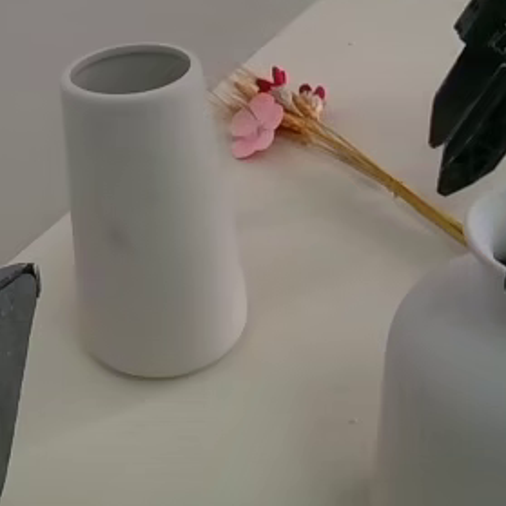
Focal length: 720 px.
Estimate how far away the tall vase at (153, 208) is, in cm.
32.4
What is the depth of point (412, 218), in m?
0.422
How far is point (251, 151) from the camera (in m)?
0.491
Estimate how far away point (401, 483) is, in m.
0.221
